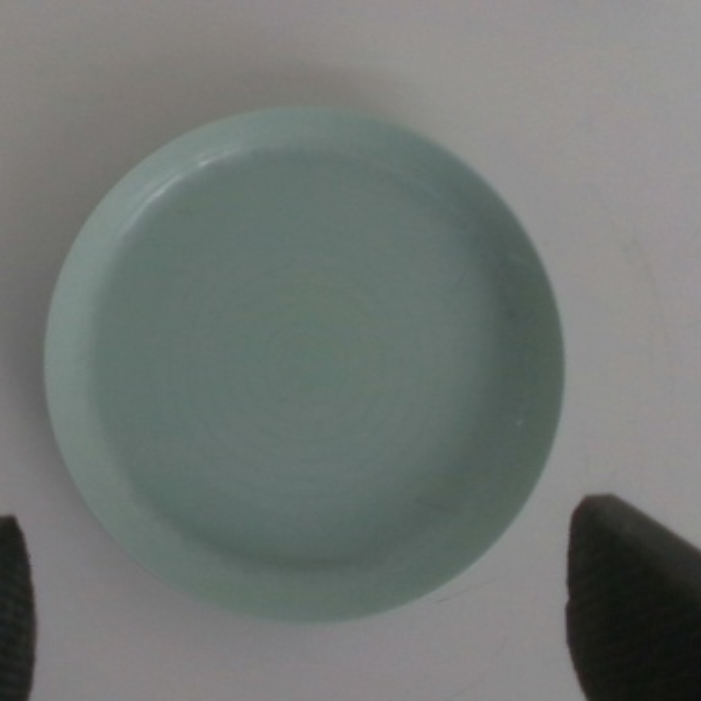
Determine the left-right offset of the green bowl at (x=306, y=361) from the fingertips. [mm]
Measured left/right from the fingertips, the green bowl sits 8 mm right.
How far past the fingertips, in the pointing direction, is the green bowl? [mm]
For the fingertips to be even with the green bowl, the arm must advance 212 mm.
